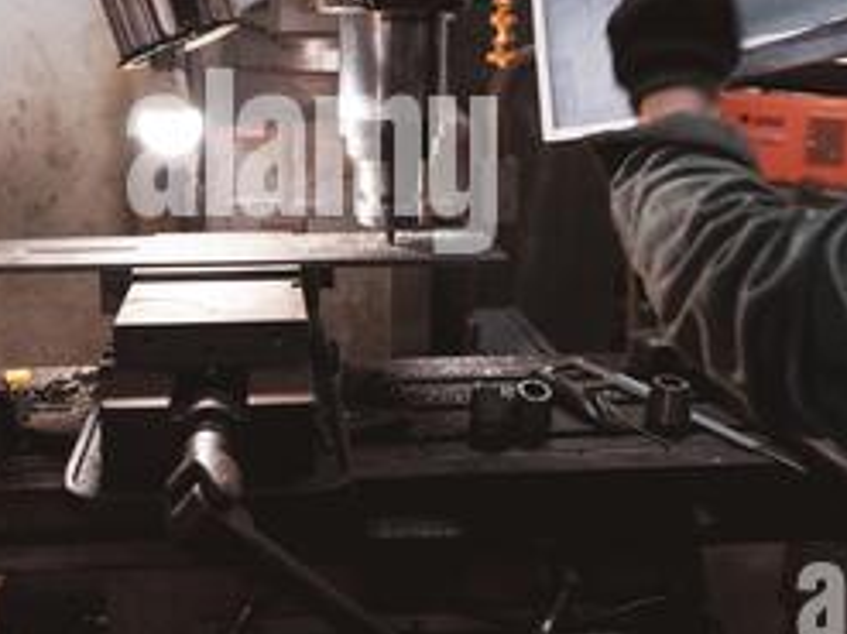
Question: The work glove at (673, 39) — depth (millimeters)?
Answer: 767mm

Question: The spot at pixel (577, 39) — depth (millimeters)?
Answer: 978mm

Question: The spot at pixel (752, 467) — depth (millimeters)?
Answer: 941mm

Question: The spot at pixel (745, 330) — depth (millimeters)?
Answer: 652mm

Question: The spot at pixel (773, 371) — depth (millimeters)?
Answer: 657mm

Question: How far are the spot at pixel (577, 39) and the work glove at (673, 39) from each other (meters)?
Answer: 0.214m

